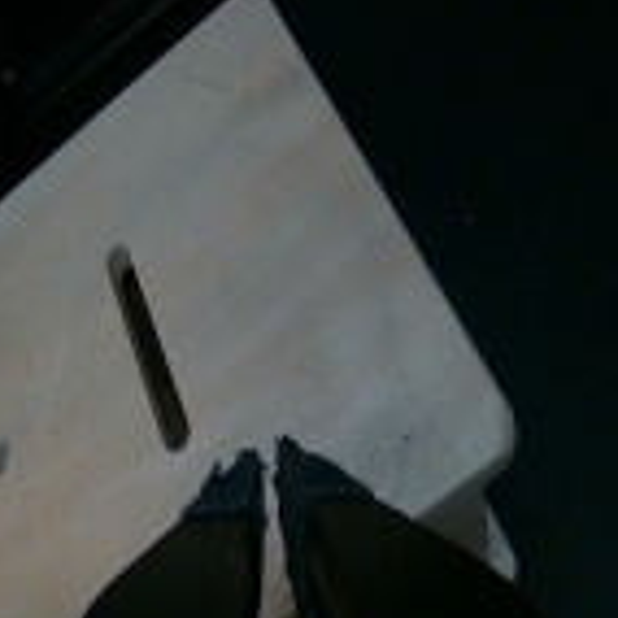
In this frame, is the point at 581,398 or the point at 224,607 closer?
the point at 224,607

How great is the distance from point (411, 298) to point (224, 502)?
0.083 m

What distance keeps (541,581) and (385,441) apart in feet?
0.355

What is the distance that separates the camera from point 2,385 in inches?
8.37

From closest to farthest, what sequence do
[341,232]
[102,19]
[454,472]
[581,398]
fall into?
1. [454,472]
2. [341,232]
3. [581,398]
4. [102,19]

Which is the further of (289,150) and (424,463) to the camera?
(289,150)

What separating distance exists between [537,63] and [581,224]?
0.238 ft

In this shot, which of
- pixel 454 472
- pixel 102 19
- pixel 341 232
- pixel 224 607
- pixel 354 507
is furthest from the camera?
pixel 102 19

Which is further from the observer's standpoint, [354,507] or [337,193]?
[337,193]

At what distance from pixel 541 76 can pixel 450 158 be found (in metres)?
0.050

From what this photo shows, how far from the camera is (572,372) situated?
27.0cm

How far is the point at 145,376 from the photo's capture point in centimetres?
20.3

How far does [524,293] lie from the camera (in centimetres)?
29.0

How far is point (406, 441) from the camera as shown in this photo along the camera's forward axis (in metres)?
0.165

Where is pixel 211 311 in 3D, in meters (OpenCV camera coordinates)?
(-0.029, 0.001, 0.199)

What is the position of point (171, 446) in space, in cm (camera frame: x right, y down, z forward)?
(-3.9, 2.9, 18.9)

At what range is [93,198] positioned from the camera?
0.233 metres

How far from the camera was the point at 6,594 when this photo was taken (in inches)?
7.13

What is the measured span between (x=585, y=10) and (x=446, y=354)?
225mm

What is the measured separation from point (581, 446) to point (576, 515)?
2.0cm

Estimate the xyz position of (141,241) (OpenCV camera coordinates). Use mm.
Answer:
(-54, -16, 218)

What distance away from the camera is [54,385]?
20.6 cm

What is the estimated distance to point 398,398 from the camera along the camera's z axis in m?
0.170
